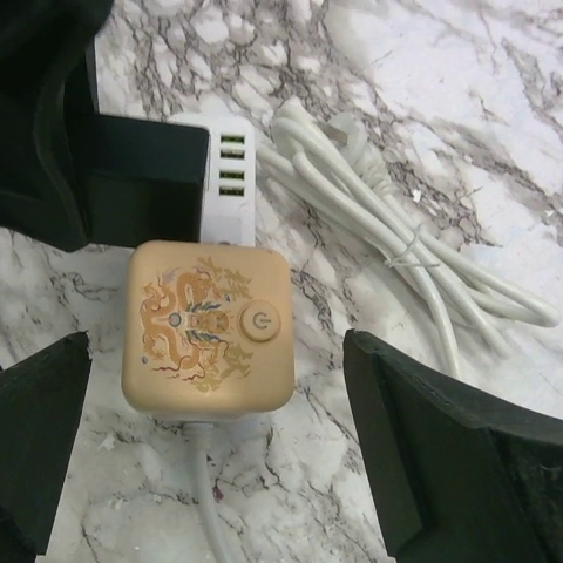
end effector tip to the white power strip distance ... 9.5 cm
